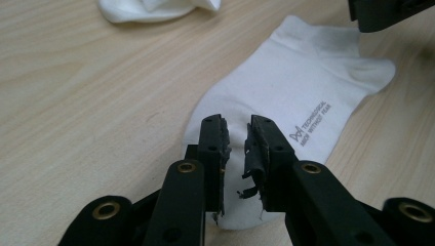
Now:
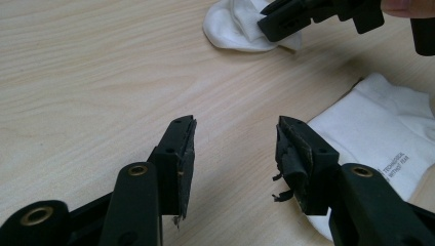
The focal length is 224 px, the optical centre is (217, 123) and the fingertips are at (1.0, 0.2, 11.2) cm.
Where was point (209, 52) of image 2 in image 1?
[104, 29]
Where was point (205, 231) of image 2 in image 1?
out of view
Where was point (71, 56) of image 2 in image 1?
out of view
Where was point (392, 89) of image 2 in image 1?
[310, 31]
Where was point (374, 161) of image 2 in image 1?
[292, 118]
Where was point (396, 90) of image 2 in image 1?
[315, 31]
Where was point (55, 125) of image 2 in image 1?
out of view
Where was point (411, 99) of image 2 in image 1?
[333, 38]
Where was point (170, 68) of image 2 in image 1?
[47, 56]
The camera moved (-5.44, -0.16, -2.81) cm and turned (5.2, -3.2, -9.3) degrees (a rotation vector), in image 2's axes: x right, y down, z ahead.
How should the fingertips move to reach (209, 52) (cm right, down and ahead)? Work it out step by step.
Match in image 1: (104, 29)
Lens distortion: small
With the camera's turn undone = (104, 29) rotated by (-5.2, 3.2, 9.3) degrees = (137, 39)
Parallax in x = 137 − 209 = -72 px
Pixels from centre = 137 − 217 = -80 px
Depth = (focal length × move right − pixels from centre × move ahead) / parallax = (224 × (-5.44) − (-80) × (-2.81)) / (-72) = (-1218.56 − 224.8) / (-72) = -1443.36 / (-72) = 20.0 cm
Right of the camera = (x − centre x) × depth / focal length = (209 − 217) × 20.0 / 224 = -0.7 cm
Down from the camera = (y − centre y) × depth / focal length = (52 − 123) × 20.0 / 224 = -6.3 cm
Offset = (right, down, depth) − fingertips = (-0.7, -6.3, 20.0) − (1.0, 0.2, 11.2) = (-1.7, -6.5, 8.8) cm
Would the fingertips close on that exact spot? no
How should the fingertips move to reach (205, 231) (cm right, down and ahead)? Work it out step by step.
Match in image 1: out of view, so can't triangulate
Depth ≈ 11.7 cm
Right of the camera = (x − centre x) × depth / focal length = (205 − 217) × 11.7 / 224 = -0.6 cm
Down from the camera = (y − centre y) × depth / focal length = (231 − 123) × 11.7 / 224 = 5.6 cm
Offset = (right, down, depth) − fingertips = (-0.6, 5.6, 11.7) − (1.0, 0.2, 11.2) = (-1.6, 5.4, 0.5) cm
Would the fingertips close on that exact spot? no
